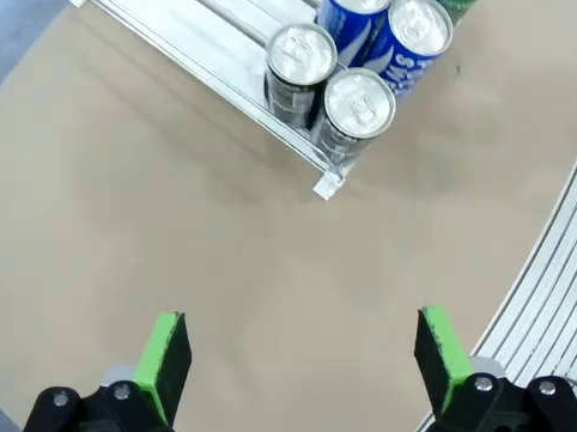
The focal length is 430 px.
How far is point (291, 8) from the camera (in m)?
0.441
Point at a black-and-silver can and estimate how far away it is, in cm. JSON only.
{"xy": [299, 52], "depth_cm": 31.0}
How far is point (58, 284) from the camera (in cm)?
38.5
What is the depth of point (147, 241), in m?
0.401
